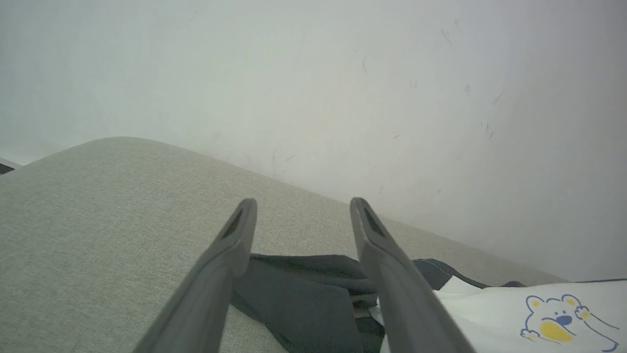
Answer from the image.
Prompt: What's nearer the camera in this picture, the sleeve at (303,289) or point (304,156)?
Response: the sleeve at (303,289)

